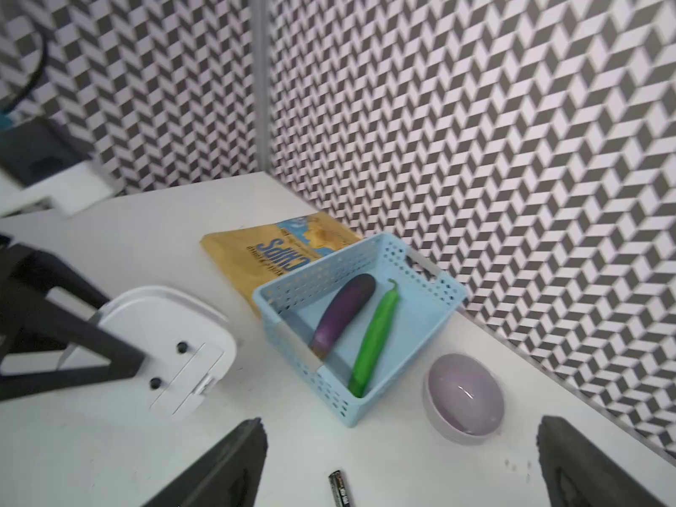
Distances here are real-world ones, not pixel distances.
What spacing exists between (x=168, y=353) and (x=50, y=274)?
93mm

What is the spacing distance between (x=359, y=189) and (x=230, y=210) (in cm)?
30.6

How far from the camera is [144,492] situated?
0.294m

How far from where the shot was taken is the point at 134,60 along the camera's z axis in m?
0.577

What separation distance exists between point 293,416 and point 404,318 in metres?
0.254

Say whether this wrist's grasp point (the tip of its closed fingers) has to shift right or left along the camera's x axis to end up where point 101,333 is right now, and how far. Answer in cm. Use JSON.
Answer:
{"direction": "left", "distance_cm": 15.8}

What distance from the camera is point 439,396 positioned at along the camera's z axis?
0.405 metres

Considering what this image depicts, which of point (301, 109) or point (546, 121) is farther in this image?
point (301, 109)

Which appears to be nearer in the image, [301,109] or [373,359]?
[373,359]

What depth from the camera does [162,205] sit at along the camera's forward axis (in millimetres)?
665

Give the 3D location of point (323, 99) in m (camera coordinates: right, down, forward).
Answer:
(-0.028, -0.325, 0.655)

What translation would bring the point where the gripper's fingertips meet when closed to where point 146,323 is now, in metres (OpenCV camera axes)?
(-0.139, -0.010, 0.108)

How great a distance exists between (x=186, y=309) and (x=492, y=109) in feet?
1.551

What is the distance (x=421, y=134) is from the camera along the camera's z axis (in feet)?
1.696

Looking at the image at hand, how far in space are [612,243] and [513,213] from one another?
0.138 meters

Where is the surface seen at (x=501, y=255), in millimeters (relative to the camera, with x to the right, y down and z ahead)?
(299, 3, 484)

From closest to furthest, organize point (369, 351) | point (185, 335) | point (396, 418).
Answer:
point (185, 335) < point (396, 418) < point (369, 351)

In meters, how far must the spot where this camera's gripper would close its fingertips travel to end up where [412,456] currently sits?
0.321

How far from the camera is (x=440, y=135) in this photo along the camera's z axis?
492mm

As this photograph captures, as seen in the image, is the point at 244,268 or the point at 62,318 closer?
the point at 62,318

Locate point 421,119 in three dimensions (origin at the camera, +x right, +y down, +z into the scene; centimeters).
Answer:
(15.5, -22.7, 50.6)

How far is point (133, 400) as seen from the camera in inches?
8.29

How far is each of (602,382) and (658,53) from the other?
17.64 inches

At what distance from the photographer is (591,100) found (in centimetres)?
33.6

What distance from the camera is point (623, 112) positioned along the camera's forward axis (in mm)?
317

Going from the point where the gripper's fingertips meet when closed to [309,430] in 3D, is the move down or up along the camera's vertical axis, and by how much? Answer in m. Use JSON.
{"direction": "down", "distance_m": 0.152}

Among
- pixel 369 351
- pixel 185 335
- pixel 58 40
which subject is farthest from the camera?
pixel 58 40
